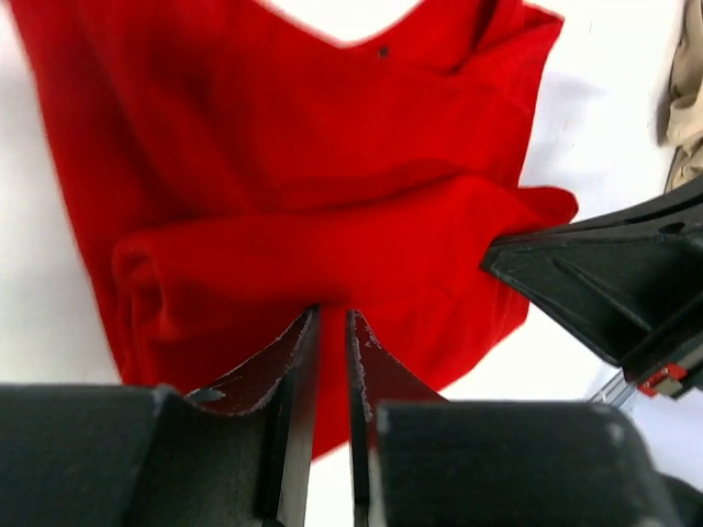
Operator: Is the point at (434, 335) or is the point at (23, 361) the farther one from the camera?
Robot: The point at (434, 335)
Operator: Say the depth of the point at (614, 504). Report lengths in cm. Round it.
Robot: Approx. 3 cm
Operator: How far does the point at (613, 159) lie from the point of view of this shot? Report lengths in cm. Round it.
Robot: Approx. 39 cm
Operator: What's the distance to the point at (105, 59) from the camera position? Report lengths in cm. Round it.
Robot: Approx. 11 cm
